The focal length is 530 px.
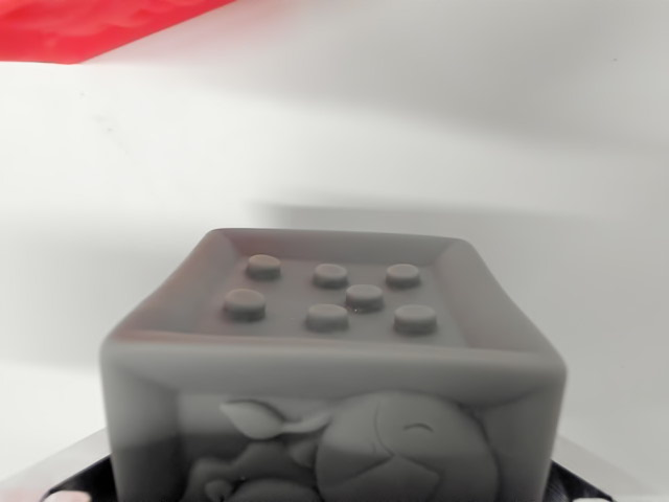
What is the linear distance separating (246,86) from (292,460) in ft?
0.28

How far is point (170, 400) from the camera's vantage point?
7.0 centimetres

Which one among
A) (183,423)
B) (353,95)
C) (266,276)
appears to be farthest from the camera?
(353,95)

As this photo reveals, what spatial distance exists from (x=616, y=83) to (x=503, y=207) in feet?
0.12

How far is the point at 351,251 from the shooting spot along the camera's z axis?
107 millimetres

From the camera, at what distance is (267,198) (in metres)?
0.13

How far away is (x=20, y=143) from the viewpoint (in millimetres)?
127

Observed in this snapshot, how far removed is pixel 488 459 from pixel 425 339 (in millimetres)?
18

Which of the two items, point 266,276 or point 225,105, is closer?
point 266,276

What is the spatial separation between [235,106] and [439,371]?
0.273 ft

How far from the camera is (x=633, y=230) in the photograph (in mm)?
131

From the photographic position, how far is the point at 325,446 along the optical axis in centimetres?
7.1

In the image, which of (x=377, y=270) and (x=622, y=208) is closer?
(x=377, y=270)

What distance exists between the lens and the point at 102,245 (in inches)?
5.26

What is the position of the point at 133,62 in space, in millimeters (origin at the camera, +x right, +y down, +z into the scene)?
(-48, -43, 121)

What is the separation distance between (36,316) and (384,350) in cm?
11.1

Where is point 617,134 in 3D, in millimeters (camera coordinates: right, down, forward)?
(64, -28, 124)

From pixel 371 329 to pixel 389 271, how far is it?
0.065 feet

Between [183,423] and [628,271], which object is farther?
[628,271]

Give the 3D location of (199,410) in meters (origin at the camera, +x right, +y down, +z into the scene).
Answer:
(-0.019, 0.021, 0.071)

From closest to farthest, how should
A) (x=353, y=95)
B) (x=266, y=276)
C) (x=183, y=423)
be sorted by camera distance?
(x=183, y=423)
(x=266, y=276)
(x=353, y=95)

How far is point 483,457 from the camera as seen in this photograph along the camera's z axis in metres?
0.07

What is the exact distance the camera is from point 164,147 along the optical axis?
0.13 m
